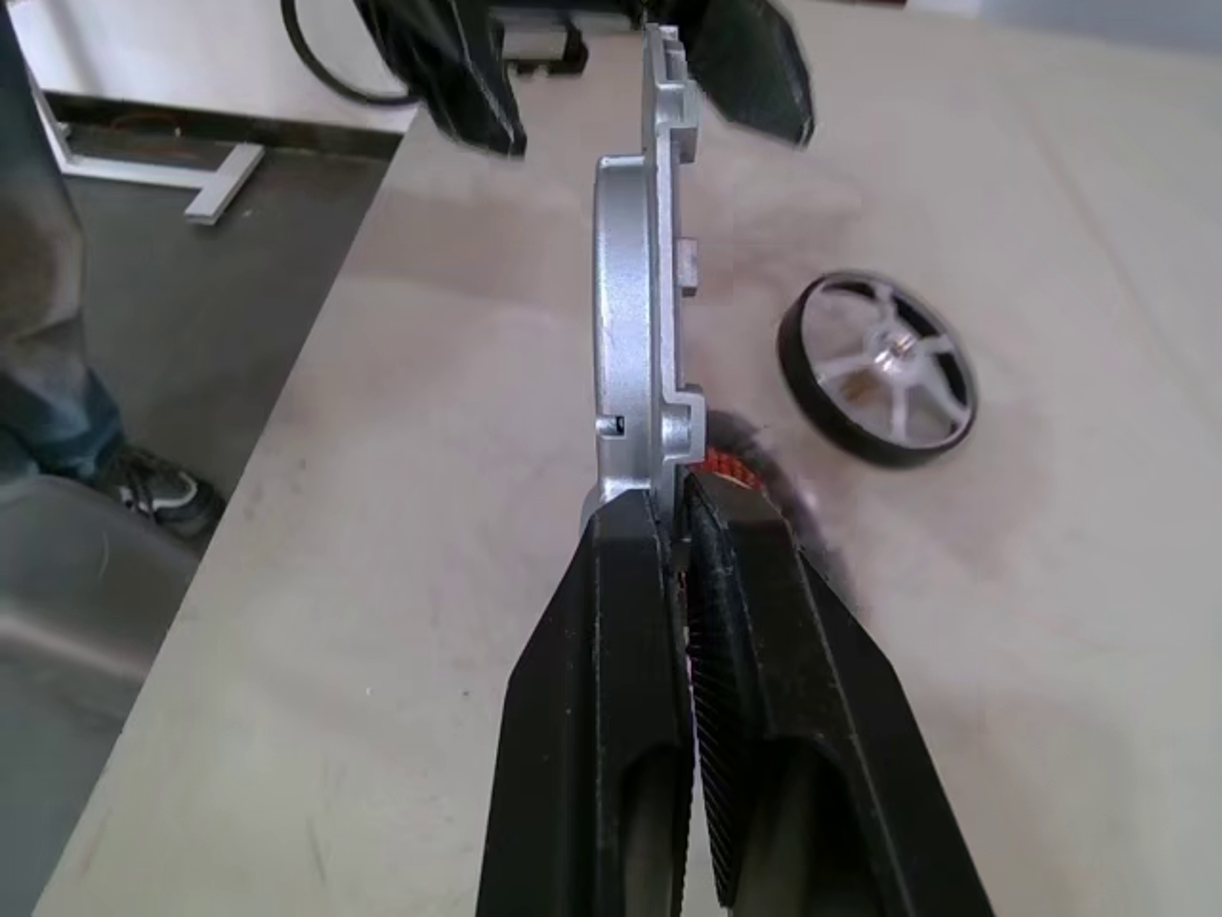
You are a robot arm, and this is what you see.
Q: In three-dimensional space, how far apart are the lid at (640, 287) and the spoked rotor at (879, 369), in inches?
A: 8.5 inches
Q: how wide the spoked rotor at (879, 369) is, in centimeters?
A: 8.3 centimeters
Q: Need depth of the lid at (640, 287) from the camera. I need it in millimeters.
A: 105 millimeters
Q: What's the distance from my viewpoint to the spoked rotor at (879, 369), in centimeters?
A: 29.5 centimeters
